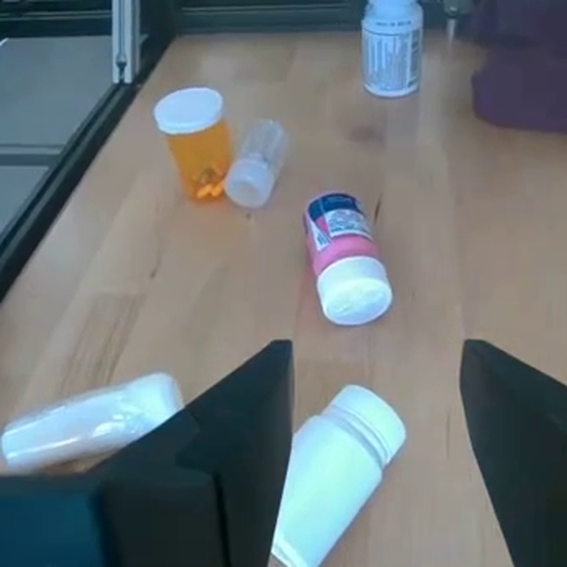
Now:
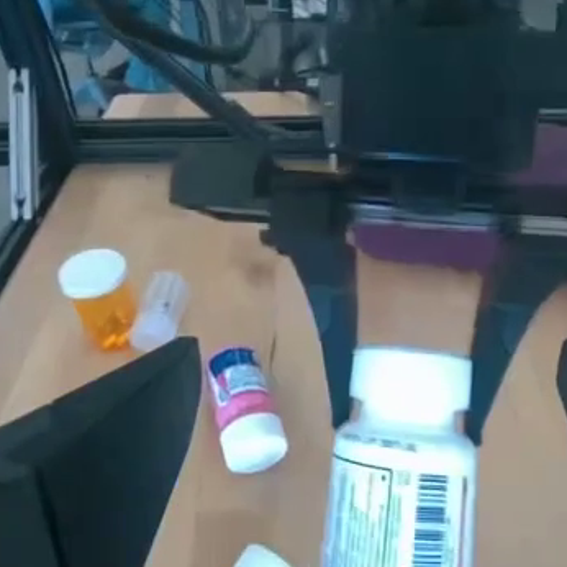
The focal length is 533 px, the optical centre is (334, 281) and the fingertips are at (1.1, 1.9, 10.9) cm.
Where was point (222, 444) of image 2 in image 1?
[319, 289]
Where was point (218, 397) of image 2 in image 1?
[317, 240]
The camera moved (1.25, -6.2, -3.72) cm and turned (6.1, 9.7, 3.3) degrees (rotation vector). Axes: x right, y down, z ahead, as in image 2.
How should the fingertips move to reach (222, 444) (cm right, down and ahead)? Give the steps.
Match in image 1: (319, 289)
Lens distortion: small
Corrected for the turn = (319, 289) rotated by (-6.1, -9.7, -3.3) degrees = (229, 350)
Disparity in y = 350 - 444 = -94 px
Pixels from centre = 350 - 281 = 69 px
Depth = (focal length · move down - pixels from centre · move ahead) / disparity = (533 · (-6.2) - 69 · (-3.72)) / (-94) = (-3304.6 - (-256.68)) / (-94) = -3047.92 / (-94) = 32.4 cm
Right of the camera = (x - centre x) · depth / focal length = (222 - 334) · 32.4 / 533 = -6.8 cm
Down from the camera = (y - centre y) · depth / focal length = (444 - 281) · 32.4 / 533 = 9.9 cm
Offset = (right, down, depth) - fingertips = (-6.8, 9.9, 32.4) - (1.1, 1.9, 10.9) = (-7.9, 8.0, 21.5) cm
Would closing now pinch that exact spot? no
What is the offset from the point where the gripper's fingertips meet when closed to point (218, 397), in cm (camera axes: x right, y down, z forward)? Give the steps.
Match in image 1: (317, 240)
Lens distortion: small
Corrected for the turn = (317, 240) rotated by (-6.1, -9.7, -3.3) degrees = (225, 300)
Disparity in y = 300 - 397 = -97 px
Pixels from centre = 300 - 281 = 19 px
Depth = (focal length · move down - pixels from centre · move ahead) / disparity = (533 · (-6.2) - 19 · (-3.72)) / (-97) = (-3304.6 - (-70.68)) / (-97) = -3233.92 / (-97) = 33.3 cm
Right of the camera = (x - centre x) · depth / focal length = (218 - 334) · 33.3 / 533 = -7.2 cm
Down from the camera = (y - centre y) · depth / focal length = (397 - 281) · 33.3 / 533 = 7.2 cm
Offset = (right, down, depth) - fingertips = (-7.2, 7.2, 33.3) - (1.1, 1.9, 10.9) = (-8.3, 5.3, 22.4) cm
Would closing now pinch that exact spot? no
